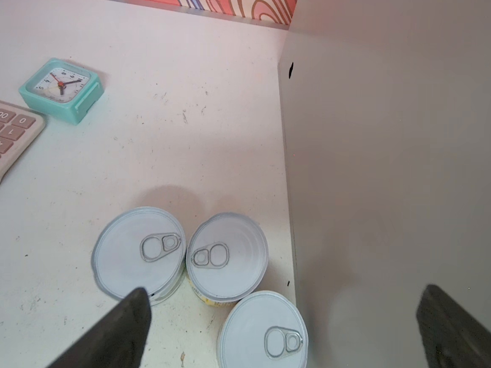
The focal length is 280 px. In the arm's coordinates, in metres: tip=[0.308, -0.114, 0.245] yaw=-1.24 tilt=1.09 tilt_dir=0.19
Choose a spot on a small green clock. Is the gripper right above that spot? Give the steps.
Small green clock: pixel (62, 90)
Going straight down, the gripper lands at: (223, 334)
Offset right in the picture: about -0.214 m
Offset up in the picture: about 0.233 m
Picture right, in the arm's axes = (cos(yaw), sin(yaw)) = (cos(-1.24), sin(-1.24)) = (0.325, -0.946)
Picture up, in the arm's axes = (-sin(yaw), cos(yaw)) = (0.946, 0.325)
Move = offset right * picture right + offset up * picture up = -0.214 * (0.325, -0.946) + 0.233 * (0.946, 0.325) = (0.151, 0.278) m
Goal = tip + move = (0.308, -0.114) + (0.151, 0.278) = (0.459, 0.164) m
Distance to move = sqrt(0.151^2 + 0.278^2) = 0.316 m
Lined up (within 0.02 m)? 0.316 >= 0.02, so no
